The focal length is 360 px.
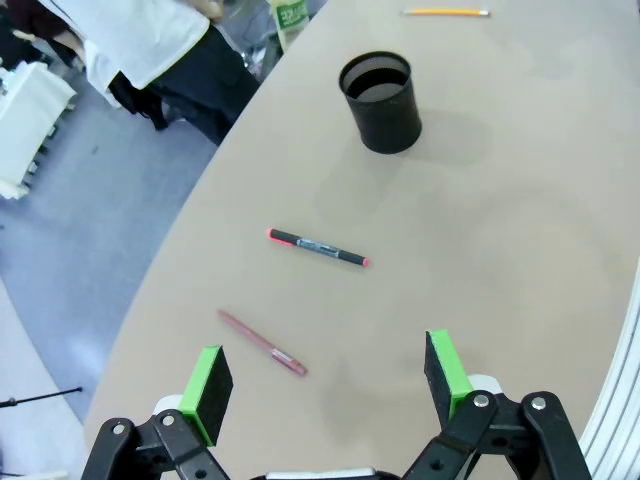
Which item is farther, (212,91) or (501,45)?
(212,91)

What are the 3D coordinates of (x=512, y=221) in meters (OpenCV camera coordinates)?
(0.212, -0.028, 0.364)

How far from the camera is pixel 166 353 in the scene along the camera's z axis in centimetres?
45.9

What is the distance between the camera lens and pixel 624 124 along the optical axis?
1.118 ft

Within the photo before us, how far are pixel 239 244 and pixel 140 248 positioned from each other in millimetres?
1716

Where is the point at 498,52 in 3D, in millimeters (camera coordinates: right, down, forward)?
(263, -288, 441)

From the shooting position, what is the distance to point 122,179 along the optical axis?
2211 millimetres

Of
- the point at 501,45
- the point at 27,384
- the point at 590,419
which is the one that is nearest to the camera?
the point at 590,419

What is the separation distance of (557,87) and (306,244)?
0.408 meters

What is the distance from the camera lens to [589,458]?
0.813 ft

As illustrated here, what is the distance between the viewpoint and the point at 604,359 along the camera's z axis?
0.915ft

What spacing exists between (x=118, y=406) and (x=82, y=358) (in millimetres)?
1854

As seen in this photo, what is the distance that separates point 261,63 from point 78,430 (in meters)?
2.378

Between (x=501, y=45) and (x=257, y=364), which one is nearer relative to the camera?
(x=257, y=364)

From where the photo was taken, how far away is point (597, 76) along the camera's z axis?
1.225 feet

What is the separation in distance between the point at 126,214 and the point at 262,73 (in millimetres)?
1217

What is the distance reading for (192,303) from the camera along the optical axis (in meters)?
0.471

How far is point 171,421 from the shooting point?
0.097m

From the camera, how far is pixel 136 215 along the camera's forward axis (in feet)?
6.659

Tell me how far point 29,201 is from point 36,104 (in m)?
1.019

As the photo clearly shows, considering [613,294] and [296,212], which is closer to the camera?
[613,294]

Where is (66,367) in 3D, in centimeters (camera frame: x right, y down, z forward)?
(-166.1, 78.9, 186.6)

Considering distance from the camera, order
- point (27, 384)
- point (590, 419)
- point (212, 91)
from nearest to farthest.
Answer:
point (590, 419)
point (212, 91)
point (27, 384)
